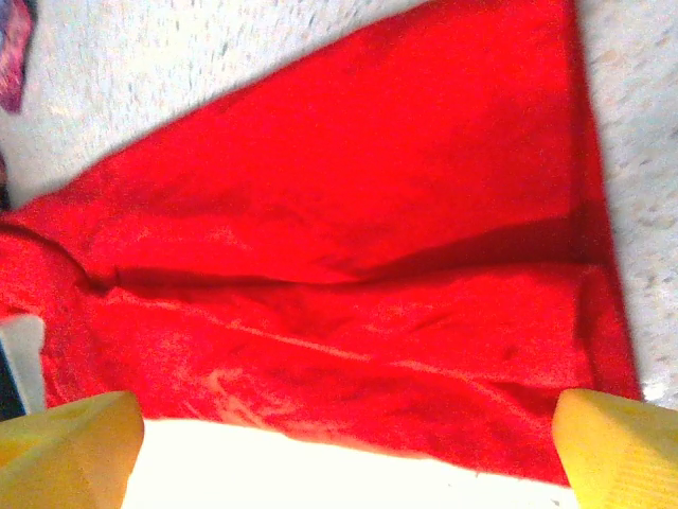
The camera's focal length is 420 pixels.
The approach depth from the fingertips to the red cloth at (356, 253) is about 11.3 centimetres.
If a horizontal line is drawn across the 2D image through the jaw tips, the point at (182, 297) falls above it.
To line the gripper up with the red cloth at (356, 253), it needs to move 0.6 centimetres right.
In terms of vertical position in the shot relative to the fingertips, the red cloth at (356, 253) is further up.
